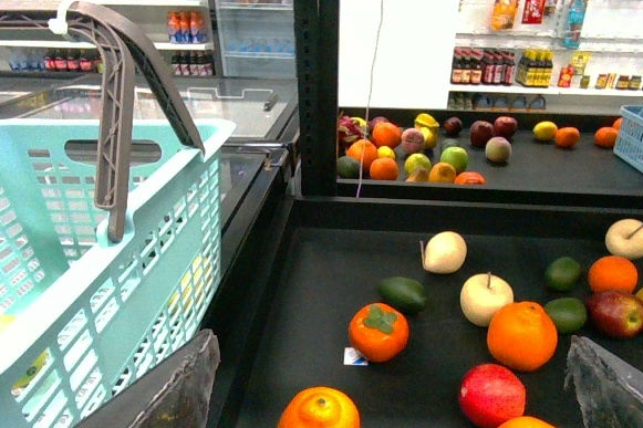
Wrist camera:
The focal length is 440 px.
> State the distance between the gripper fingertips and the teal basket near x=111, y=263. Report lengths in mm.
195 mm from the fingertips.
